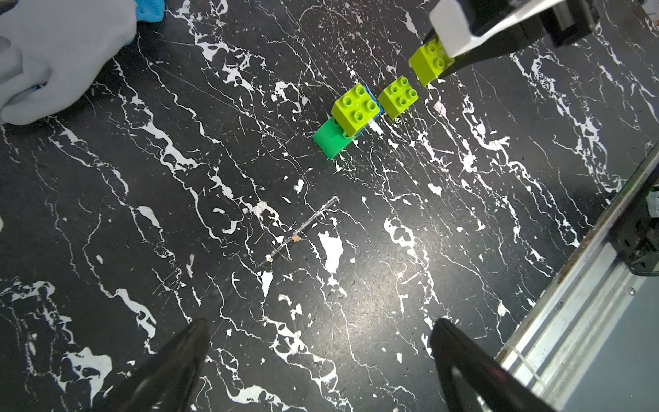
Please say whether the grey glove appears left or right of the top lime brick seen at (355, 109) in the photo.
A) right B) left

B

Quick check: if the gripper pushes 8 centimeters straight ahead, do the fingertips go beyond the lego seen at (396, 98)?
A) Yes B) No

B

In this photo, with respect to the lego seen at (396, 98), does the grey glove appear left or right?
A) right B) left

B

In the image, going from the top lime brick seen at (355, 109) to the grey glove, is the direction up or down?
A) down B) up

B

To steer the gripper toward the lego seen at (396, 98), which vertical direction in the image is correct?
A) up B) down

A

